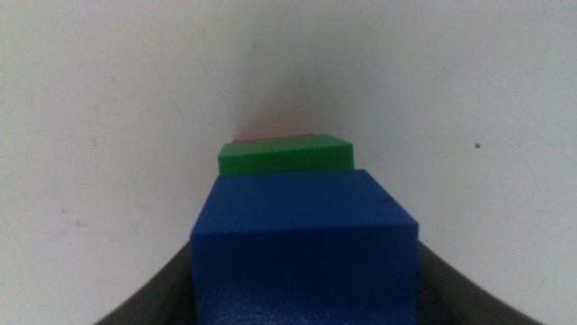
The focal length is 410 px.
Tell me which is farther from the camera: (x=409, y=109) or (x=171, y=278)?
(x=409, y=109)

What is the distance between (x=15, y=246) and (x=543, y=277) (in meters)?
0.328

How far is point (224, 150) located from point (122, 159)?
0.063 meters

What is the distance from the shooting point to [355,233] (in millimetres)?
102

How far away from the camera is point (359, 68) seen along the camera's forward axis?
24.0 cm

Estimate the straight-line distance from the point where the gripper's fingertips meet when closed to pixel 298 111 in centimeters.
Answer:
13.5

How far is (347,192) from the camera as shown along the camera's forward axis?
14.2 cm

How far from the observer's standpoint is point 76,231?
0.238 metres

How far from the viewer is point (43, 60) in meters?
0.222

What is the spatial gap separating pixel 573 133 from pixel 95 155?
0.954 ft

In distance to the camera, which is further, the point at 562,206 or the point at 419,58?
the point at 562,206

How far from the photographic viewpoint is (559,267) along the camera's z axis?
271mm

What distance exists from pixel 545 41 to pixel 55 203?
0.999 feet

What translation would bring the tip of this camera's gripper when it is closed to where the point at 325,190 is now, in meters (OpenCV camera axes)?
(0.009, -0.021, 0.027)

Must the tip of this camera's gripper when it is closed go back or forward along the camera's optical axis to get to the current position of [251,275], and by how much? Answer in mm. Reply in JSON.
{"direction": "back", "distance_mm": 24}

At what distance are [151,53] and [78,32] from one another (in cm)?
3.9

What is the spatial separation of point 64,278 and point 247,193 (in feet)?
0.539

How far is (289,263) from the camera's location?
0.315 feet

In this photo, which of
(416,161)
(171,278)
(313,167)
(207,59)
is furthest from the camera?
(416,161)

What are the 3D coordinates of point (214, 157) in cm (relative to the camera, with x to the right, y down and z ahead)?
(-4.3, -0.3, 23.9)

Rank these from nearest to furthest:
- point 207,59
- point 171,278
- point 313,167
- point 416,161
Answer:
point 171,278 < point 313,167 < point 207,59 < point 416,161

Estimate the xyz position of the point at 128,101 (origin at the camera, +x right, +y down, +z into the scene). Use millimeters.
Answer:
(-89, -34, 229)

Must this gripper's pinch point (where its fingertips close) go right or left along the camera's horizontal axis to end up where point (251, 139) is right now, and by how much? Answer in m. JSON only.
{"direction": "left", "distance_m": 0.025}

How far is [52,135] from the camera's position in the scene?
228 mm

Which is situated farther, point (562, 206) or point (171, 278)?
point (562, 206)

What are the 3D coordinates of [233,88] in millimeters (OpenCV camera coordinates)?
(-31, -42, 234)

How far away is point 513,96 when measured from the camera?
9.86 inches
